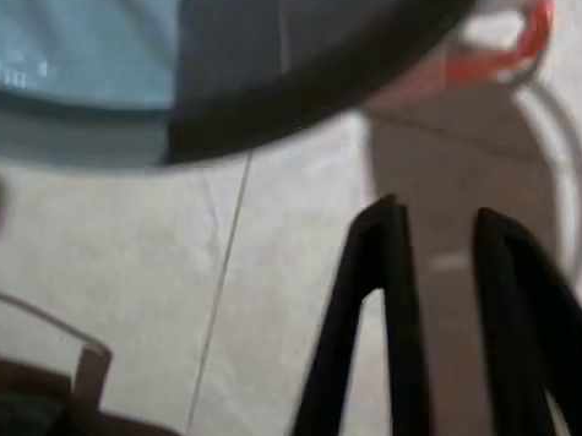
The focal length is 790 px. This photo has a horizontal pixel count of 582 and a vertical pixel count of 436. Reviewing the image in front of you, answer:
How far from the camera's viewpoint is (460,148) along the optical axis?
20.26 inches

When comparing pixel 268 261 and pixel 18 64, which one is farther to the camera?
pixel 268 261

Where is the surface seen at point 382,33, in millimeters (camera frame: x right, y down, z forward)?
(27, -53, 231)

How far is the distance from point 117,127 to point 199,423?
43.3 cm

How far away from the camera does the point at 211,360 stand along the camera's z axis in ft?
1.976

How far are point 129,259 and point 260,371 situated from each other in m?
0.130

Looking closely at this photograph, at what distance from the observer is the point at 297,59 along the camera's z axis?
240 millimetres

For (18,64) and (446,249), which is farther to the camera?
(446,249)

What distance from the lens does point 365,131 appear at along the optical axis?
51.6 centimetres

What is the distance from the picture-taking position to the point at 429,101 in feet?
1.654

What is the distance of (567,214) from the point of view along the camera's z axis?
0.527 m

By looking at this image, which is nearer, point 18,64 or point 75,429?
point 18,64

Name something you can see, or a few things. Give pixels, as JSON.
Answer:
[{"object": "pink-red hem", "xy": [496, 42]}]

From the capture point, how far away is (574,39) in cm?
47.7

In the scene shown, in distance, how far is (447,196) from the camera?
0.530m

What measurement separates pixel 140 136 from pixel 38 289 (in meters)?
0.381

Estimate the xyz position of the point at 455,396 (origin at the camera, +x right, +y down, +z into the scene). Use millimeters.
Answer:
(128, 140, 600)

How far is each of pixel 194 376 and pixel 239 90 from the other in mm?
406
